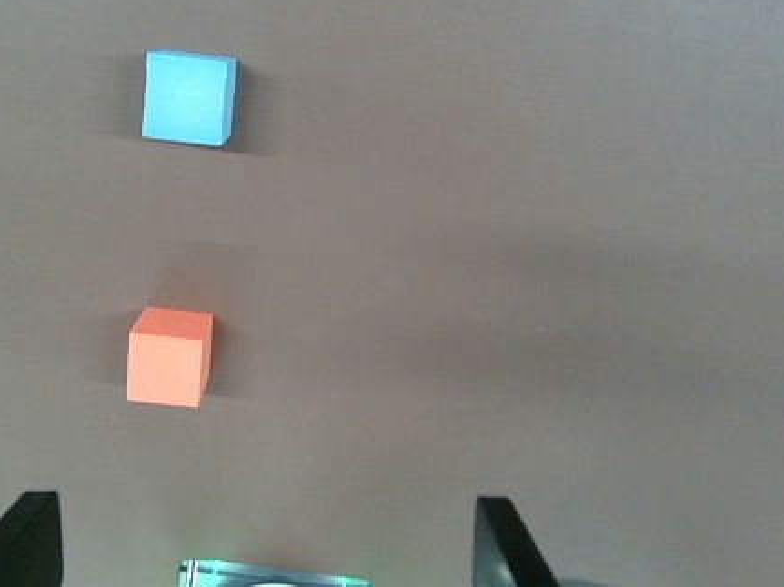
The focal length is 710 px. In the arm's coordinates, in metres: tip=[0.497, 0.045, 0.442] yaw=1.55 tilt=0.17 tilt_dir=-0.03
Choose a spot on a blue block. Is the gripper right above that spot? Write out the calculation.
Blue block: at (191, 99)
Where the gripper would land: (302, 175)
Error right in the picture: about -0.079 m
Error up in the picture: about 0.068 m
Picture right, in the arm's axes = (cos(yaw), sin(yaw)) = (cos(1.55), sin(1.55)) = (0.021, 1.000)
Picture up, in the arm's axes = (-sin(yaw), cos(yaw)) = (-1.000, 0.021)
Move = error right * picture right + error up * picture up = -0.079 * (0.021, 1.000) + 0.068 * (-1.000, 0.021) = (-0.070, -0.078) m
New position = tip + move = (0.497, 0.045) + (-0.070, -0.078) = (0.427, -0.033) m
Length of the move = sqrt((-0.070)^2 + (-0.078)^2) = 0.105 m
Lined up (within 0.02 m)? 0.105 >= 0.02, so no
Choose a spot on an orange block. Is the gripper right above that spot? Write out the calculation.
Orange block: at (168, 360)
Where the gripper would land: (302, 175)
Error right in the picture: about -0.112 m
Error up in the picture: about -0.142 m
Picture right, in the arm's axes = (cos(yaw), sin(yaw)) = (cos(1.55), sin(1.55)) = (0.021, 1.000)
Picture up, in the arm's axes = (-sin(yaw), cos(yaw)) = (-1.000, 0.021)
Move = error right * picture right + error up * picture up = -0.112 * (0.021, 1.000) + (-0.142) * (-1.000, 0.021) = (0.140, -0.115) m
New position = tip + move = (0.497, 0.045) + (0.140, -0.115) = (0.637, -0.070) m
Length of the move = sqrt(0.140^2 + (-0.115)^2) = 0.181 m
Lined up (within 0.02 m)? 0.181 >= 0.02, so no
